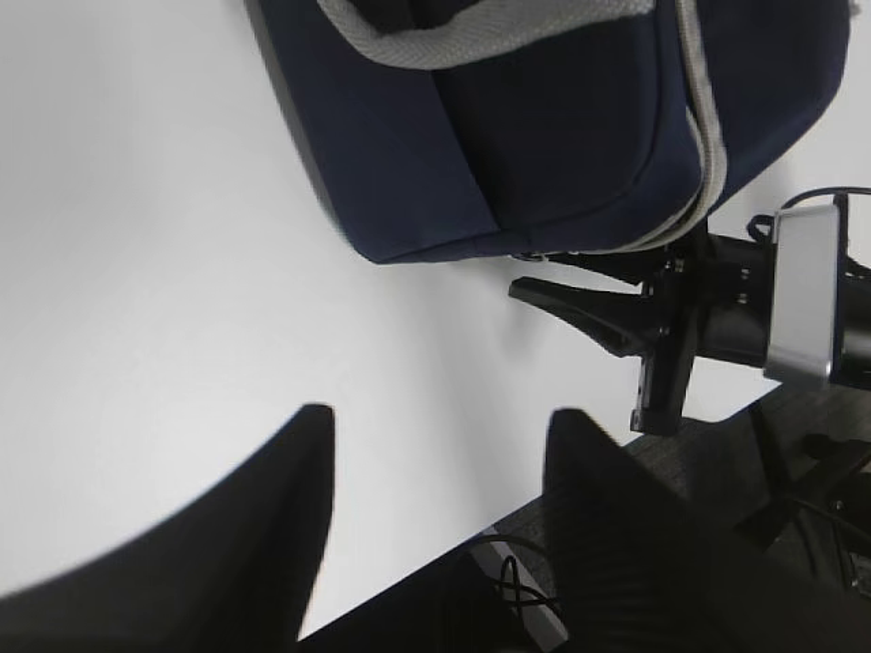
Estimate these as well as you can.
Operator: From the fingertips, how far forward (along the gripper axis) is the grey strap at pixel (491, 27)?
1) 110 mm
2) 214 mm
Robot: 1) 110 mm
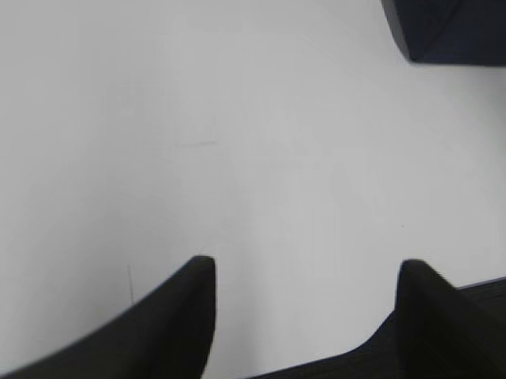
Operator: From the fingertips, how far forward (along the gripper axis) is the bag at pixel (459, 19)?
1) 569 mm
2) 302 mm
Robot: 2) 302 mm
